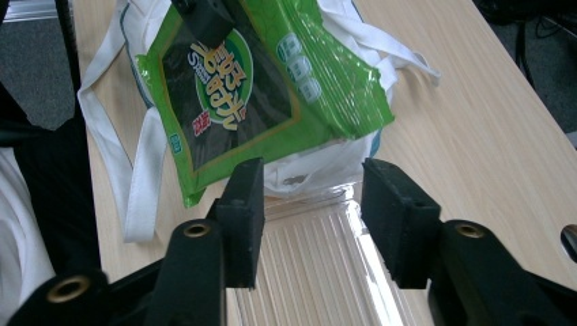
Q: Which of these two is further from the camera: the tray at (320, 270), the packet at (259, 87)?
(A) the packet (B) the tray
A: B
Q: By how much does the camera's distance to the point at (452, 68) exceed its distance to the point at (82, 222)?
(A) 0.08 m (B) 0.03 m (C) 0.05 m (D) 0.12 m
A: A
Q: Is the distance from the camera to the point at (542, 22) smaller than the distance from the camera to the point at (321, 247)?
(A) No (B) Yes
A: A
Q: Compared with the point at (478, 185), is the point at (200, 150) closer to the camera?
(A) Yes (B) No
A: A
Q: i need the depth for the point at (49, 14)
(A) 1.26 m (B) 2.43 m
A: A
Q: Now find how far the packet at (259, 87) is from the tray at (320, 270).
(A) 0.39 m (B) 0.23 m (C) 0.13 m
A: B
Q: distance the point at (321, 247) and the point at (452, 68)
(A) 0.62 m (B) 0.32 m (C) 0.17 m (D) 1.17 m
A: B
